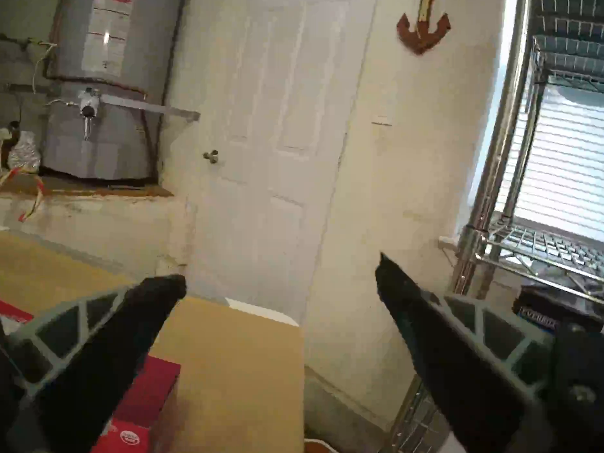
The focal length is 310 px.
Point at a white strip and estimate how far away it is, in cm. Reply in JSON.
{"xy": [241, 306], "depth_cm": 46.8}
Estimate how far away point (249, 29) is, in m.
1.471
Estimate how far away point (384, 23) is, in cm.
98.4
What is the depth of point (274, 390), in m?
0.315
